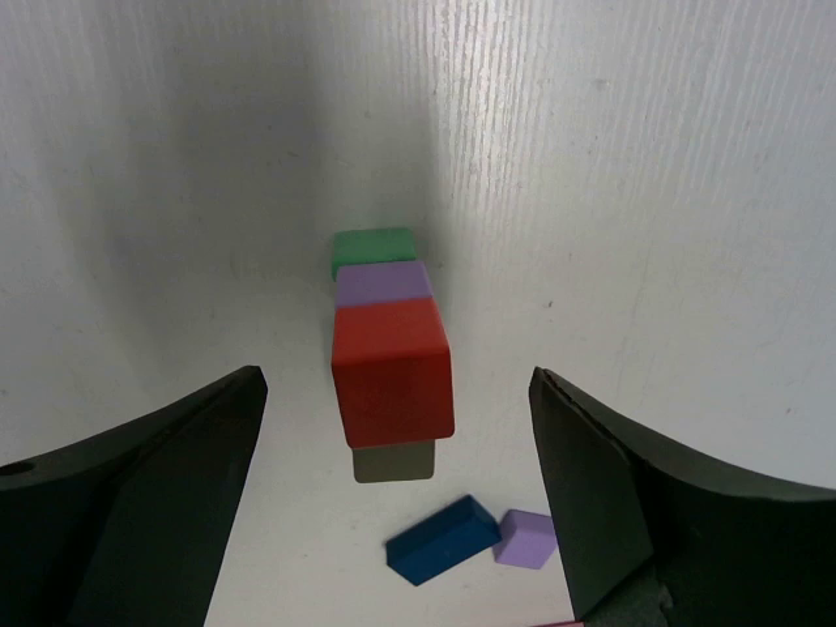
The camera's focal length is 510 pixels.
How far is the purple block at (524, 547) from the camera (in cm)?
29.5
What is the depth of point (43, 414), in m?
0.23
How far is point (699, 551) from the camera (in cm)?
6.2
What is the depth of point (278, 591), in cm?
30.7
